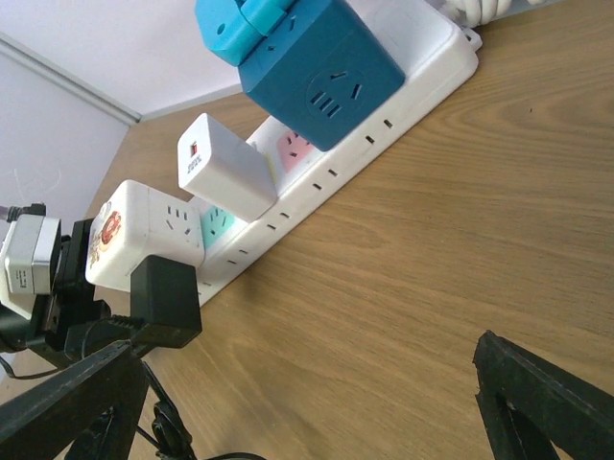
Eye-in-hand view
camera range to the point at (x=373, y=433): 161 millimeters
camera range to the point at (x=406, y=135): 216 millimeters
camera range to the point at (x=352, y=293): 199 millimeters
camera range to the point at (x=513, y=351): 79 millimeters
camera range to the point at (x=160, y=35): 407 millimeters
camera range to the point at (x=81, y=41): 517 millimeters
